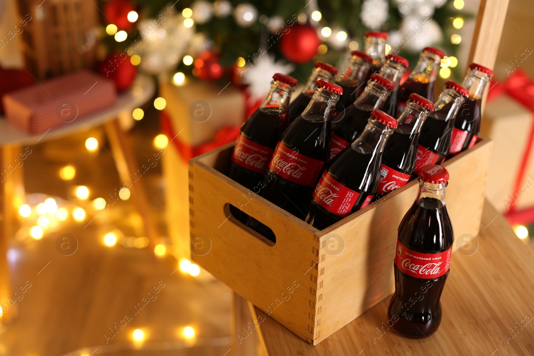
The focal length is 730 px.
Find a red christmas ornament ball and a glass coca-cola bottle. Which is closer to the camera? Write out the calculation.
Red christmas ornament ball: pixel (299, 43), depth ≈ 134.7 cm
Glass coca-cola bottle: pixel (423, 259), depth ≈ 81.0 cm
Comparison: 81.0 < 134.7
Closer: glass coca-cola bottle
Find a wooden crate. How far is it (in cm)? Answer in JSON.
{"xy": [306, 248], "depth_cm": 78.8}
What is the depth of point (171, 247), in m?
1.674
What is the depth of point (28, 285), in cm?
152.0
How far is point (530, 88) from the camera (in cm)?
166.6
